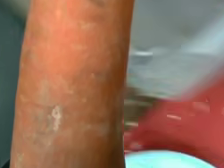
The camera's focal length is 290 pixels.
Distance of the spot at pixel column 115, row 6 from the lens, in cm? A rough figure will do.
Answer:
It's about 8 centimeters away.
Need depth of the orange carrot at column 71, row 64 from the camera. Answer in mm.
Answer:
Roughly 74 millimeters.
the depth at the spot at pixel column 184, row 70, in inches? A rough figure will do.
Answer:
It's about 12 inches away.
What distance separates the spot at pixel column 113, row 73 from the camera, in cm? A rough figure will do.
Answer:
It's about 8 centimeters away.
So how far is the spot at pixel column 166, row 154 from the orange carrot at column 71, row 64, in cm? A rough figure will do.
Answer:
Close to 24 centimeters.
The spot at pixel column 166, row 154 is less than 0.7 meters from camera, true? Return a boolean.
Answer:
True
